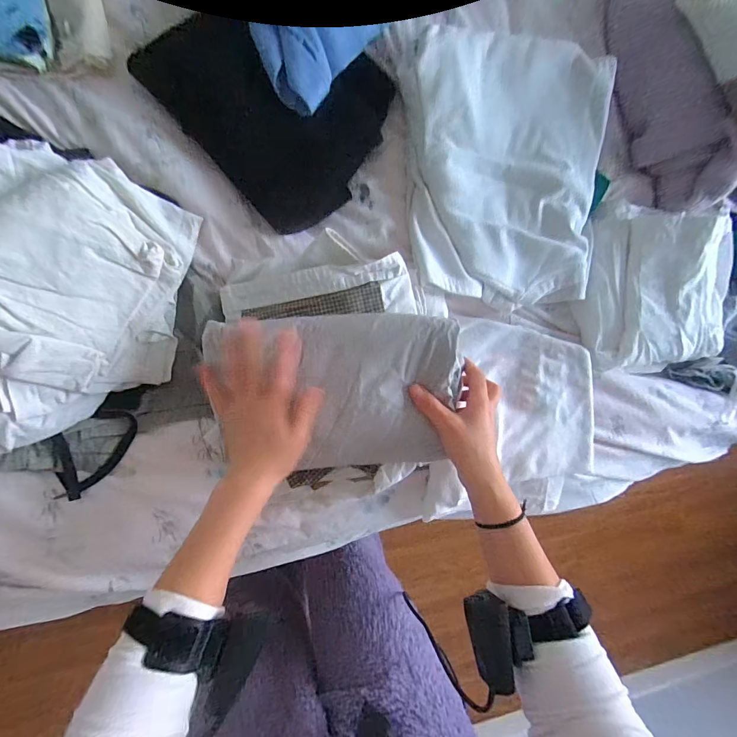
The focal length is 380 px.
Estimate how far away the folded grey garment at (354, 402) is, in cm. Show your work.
Endpoints: (262, 328), (458, 328)
True span ≈ 20.7 cm
Span in the image = 458 - 262 = 196 px
Depth = focal length * true span / span in the image = 380 * 20.7 / 196 = 40.1 cm
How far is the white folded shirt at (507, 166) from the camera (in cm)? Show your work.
Endpoints: (509, 33), (509, 304)
True span ≈ 33.0 cm
Span in the image = 304 - 33 = 271 px
Depth = focal length * true span / span in the image = 380 * 33.0 / 271 = 46.3 cm
